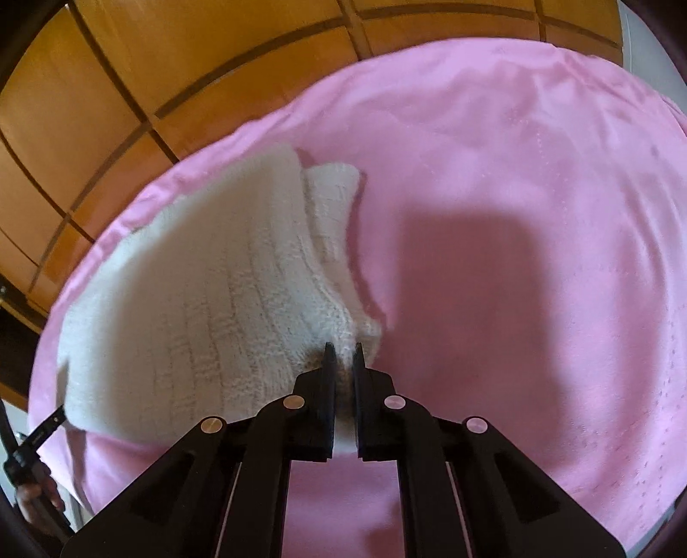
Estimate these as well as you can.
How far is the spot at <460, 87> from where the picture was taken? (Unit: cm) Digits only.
22.1
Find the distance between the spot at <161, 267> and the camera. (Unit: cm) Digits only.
20.8
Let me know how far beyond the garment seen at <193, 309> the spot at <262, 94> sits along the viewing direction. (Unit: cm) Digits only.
16.9
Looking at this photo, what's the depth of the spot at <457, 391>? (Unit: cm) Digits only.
11.6
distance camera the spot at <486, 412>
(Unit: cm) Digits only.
10.5
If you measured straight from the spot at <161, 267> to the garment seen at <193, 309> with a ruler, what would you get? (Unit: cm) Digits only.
8.3
